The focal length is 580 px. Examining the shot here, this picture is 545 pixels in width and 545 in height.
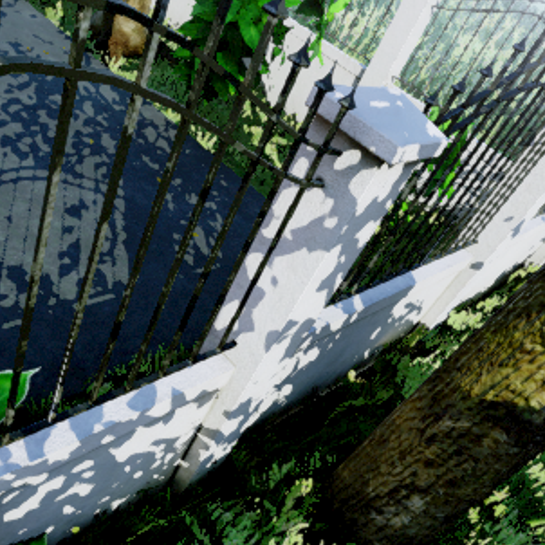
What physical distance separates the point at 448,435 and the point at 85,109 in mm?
6445

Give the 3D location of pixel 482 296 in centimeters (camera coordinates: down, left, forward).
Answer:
(40, -260, 799)

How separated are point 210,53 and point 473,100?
1970 mm

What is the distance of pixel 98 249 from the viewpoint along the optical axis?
168 centimetres

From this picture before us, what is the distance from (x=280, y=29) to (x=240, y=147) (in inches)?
281

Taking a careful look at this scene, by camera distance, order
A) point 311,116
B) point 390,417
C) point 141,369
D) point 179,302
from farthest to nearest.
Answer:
point 179,302
point 141,369
point 390,417
point 311,116

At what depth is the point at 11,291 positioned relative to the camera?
4.48 meters

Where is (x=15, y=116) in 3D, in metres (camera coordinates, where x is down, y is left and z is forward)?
(-1.77, 3.01, 6.80)

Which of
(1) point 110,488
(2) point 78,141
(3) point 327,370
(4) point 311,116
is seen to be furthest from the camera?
(2) point 78,141

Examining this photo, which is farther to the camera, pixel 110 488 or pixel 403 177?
pixel 110 488

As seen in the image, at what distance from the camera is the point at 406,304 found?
506 centimetres

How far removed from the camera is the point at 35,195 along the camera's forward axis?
5698 millimetres

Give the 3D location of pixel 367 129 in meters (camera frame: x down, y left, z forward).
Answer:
(-0.49, -0.32, 2.35)

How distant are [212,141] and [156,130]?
0.78 meters

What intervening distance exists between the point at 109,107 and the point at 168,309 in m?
4.03

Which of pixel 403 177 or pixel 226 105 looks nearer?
pixel 403 177

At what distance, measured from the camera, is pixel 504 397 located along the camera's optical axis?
292 cm

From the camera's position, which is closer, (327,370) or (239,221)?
(327,370)

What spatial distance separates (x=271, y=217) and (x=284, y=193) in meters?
0.12

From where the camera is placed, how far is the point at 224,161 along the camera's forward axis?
328 inches

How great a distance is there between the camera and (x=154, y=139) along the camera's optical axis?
7855 millimetres

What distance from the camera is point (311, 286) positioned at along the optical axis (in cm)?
269

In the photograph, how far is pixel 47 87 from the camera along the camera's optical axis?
777 centimetres
